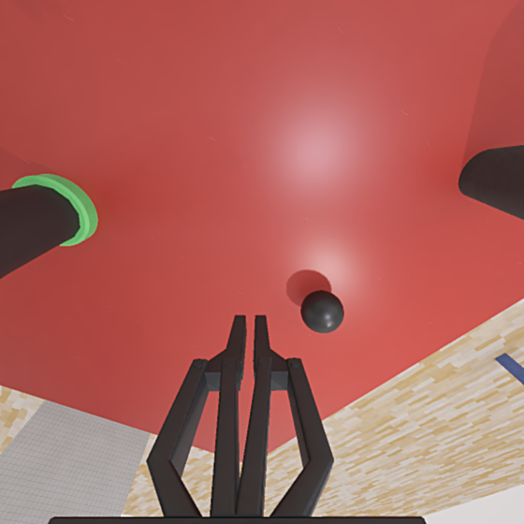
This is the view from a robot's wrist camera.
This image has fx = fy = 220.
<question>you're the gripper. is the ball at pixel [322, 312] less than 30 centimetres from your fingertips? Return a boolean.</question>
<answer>True</answer>
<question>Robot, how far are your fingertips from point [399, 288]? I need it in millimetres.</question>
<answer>326 millimetres</answer>
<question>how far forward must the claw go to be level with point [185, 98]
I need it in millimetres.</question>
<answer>190 millimetres</answer>
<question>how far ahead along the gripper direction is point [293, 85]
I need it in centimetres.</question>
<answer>19.3 centimetres</answer>
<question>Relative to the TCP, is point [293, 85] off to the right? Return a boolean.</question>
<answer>True</answer>
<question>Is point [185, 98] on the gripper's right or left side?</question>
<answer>Left</answer>
